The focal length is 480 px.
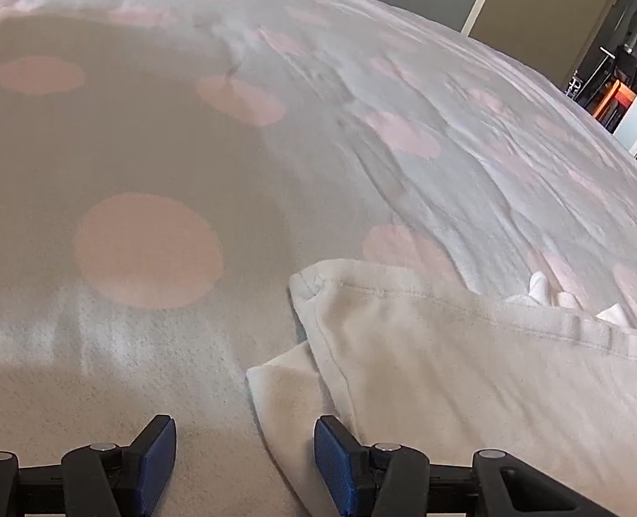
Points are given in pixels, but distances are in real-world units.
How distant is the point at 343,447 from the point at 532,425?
0.455ft

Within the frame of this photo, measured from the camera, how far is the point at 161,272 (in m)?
0.200

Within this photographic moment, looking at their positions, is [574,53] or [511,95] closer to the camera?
[511,95]

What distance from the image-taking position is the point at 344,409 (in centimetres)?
16.8

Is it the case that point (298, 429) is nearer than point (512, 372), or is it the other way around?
point (298, 429)

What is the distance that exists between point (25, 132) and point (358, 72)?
357 mm

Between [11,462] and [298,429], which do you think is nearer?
[11,462]

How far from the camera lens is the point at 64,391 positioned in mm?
145

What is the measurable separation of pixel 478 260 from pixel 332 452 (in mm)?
218

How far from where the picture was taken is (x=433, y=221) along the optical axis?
318mm

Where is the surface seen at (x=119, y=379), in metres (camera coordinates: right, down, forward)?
(-0.072, 0.043, 0.158)

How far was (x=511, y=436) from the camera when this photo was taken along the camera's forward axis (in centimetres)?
19.2

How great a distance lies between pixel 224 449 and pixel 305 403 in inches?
1.41

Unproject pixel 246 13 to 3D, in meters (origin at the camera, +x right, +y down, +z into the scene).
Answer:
(-0.078, -0.305, 0.530)

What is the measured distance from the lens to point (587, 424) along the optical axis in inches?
8.89

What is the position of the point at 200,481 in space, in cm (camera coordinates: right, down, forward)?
(-3.8, 7.4, 14.3)

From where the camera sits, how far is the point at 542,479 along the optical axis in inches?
3.32

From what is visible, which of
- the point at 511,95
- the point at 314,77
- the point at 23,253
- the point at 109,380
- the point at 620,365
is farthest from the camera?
the point at 511,95

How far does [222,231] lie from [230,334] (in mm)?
61

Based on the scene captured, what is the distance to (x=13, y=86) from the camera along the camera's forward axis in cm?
26.0

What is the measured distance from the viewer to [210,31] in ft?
1.437

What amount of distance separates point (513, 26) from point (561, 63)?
1.396 feet

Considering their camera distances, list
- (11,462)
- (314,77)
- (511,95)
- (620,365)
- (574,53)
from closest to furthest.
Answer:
(11,462) → (620,365) → (314,77) → (511,95) → (574,53)
